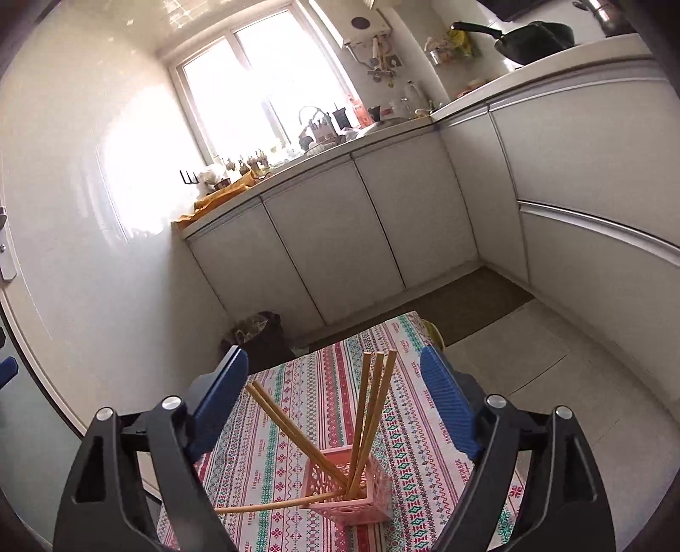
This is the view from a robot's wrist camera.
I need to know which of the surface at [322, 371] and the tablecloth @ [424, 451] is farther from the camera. The surface at [322, 371].
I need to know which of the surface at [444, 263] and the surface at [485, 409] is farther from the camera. The surface at [444, 263].
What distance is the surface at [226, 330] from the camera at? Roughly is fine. 1.07 m.
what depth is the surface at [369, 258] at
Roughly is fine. 1.09 m.
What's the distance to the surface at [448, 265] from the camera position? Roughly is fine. 1.12 m.
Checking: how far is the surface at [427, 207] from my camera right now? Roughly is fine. 1.02 m.
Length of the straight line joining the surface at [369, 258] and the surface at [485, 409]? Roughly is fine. 1.03 m.
